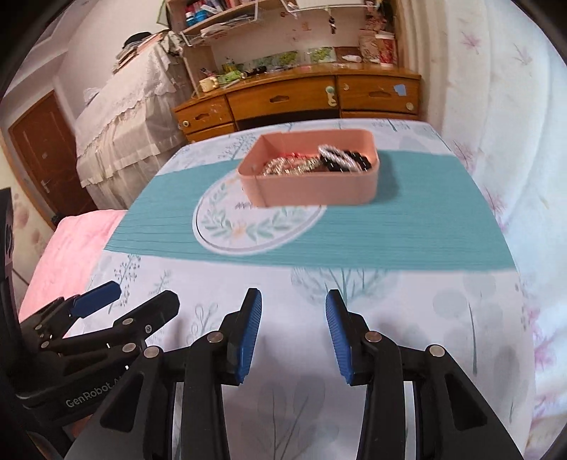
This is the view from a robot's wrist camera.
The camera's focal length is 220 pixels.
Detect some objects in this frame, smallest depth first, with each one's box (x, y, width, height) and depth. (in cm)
pink plastic box: [238, 129, 142, 78], 24.1 cm
silver beaded bracelet: [318, 145, 44, 27], 25.1 cm
wooden desk: [174, 63, 247, 79], 68.9 cm
yellow mug: [199, 77, 20, 15], 87.4 cm

